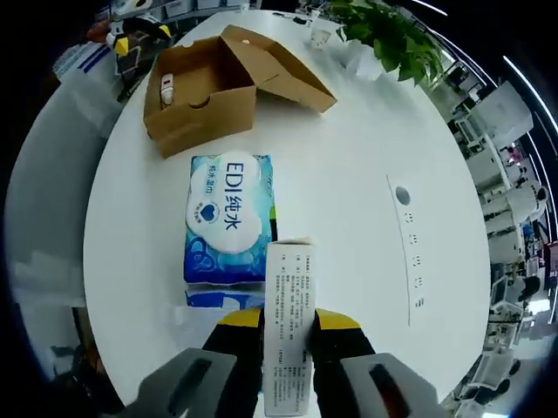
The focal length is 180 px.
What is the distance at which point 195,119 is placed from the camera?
0.192 metres

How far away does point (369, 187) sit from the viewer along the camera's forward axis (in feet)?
0.964

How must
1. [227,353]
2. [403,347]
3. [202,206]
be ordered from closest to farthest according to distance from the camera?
1. [227,353]
2. [202,206]
3. [403,347]

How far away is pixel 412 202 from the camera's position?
12.41 inches

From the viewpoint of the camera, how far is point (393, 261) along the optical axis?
270 millimetres

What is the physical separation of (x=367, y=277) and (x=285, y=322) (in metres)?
0.207

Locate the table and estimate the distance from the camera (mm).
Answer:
(349, 173), 291 mm

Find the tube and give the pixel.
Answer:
[167, 88]

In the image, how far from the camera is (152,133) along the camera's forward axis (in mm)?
168

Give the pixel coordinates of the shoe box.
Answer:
[208,91]

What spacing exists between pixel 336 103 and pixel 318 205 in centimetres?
26.8

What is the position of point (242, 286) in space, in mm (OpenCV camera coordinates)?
(-49, 66, 184)

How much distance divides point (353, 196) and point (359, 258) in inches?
3.88

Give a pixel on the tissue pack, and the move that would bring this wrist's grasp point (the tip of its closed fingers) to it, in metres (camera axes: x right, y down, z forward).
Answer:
(230, 218), offset (-0.065, -0.061, 0.036)

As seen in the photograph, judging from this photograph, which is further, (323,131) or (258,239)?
(323,131)

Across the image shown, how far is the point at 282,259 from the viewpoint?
98 millimetres

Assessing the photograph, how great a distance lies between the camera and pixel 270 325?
8.6 cm

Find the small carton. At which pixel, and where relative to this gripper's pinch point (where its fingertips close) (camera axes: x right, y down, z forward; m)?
(289, 323), offset (-0.011, -0.004, -0.041)

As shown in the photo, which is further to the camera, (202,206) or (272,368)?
(202,206)

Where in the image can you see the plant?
(393, 39)

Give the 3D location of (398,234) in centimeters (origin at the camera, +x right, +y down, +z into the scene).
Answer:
(19.6, 1.8, 28.6)

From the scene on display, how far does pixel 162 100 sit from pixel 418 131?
66.4 cm

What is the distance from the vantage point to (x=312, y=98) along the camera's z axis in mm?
245
